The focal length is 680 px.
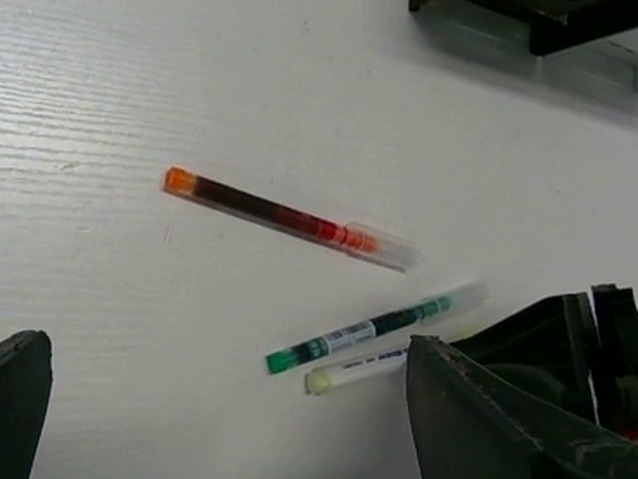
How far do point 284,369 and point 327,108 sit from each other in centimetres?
12.7

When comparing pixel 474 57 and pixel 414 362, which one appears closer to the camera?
pixel 414 362

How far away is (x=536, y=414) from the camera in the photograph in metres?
0.099

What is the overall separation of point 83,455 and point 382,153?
0.205m

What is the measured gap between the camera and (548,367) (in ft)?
0.909

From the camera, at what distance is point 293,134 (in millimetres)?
323

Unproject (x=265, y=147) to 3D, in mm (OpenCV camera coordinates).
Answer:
(-25, -42, 314)

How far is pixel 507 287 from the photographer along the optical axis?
1.343 ft

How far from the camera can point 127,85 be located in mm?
275

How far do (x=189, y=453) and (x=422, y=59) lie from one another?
0.774 feet

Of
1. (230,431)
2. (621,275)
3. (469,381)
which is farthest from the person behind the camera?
(621,275)

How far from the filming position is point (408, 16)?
370 millimetres

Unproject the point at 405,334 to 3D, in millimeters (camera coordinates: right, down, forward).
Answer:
(45, 50, 359)

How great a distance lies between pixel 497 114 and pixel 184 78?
7.84 inches

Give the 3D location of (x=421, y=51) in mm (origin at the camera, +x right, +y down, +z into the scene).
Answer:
(54, -100, 375)

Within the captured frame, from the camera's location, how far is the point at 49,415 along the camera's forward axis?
25.0cm

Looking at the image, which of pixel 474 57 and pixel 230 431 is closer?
pixel 230 431

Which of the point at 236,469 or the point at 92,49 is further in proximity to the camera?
the point at 236,469

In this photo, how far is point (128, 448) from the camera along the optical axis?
269mm

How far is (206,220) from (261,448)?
10.7 cm

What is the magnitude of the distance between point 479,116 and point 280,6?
0.139 metres

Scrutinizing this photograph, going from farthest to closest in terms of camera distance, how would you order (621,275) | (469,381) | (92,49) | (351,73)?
(621,275), (351,73), (92,49), (469,381)

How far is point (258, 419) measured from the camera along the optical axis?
306mm
